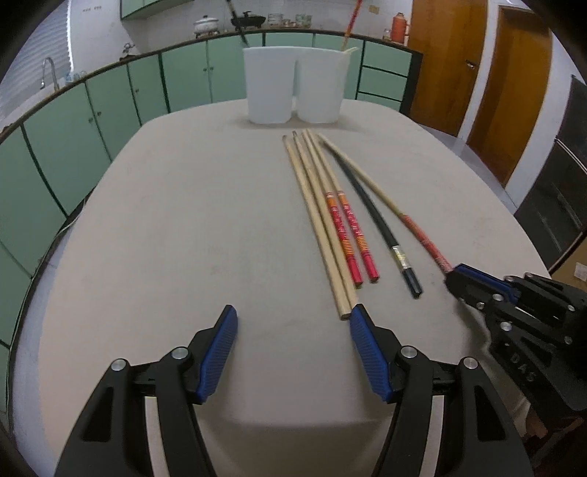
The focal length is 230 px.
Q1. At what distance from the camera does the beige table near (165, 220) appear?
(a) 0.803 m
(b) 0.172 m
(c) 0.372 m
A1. (b) 0.172 m

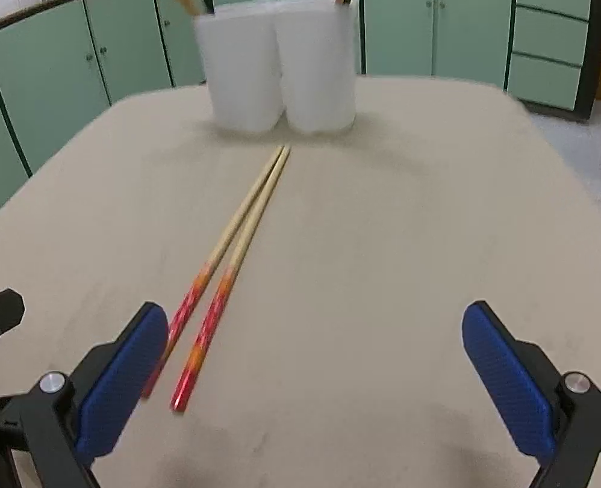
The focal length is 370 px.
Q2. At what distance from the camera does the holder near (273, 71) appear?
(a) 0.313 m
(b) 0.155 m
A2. (a) 0.313 m

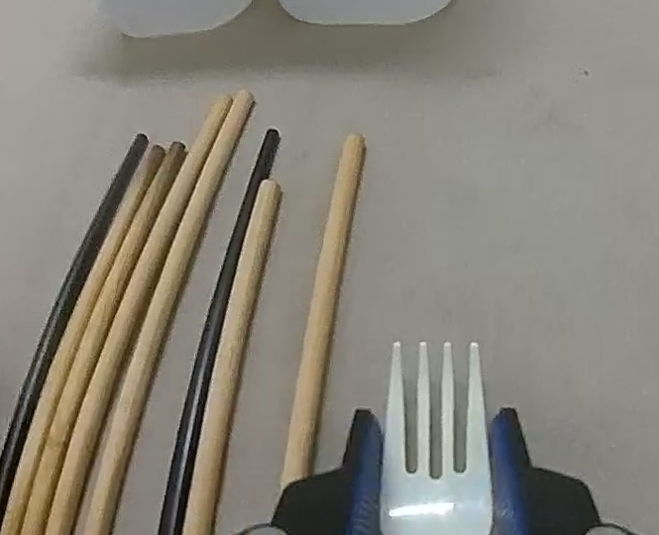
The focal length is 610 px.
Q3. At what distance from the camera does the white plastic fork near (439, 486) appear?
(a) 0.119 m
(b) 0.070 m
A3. (a) 0.119 m

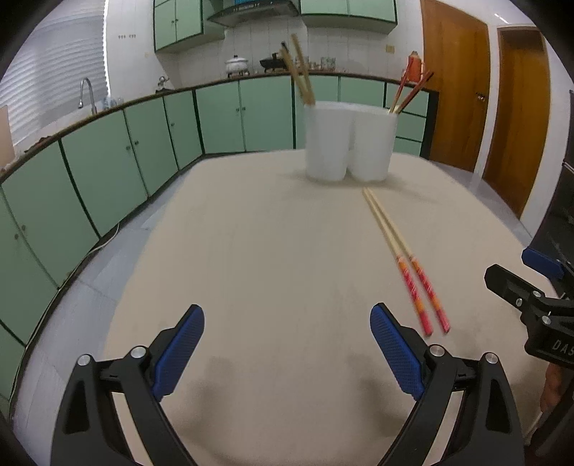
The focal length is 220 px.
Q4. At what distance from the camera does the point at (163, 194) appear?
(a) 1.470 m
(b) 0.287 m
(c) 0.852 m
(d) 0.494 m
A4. (a) 1.470 m

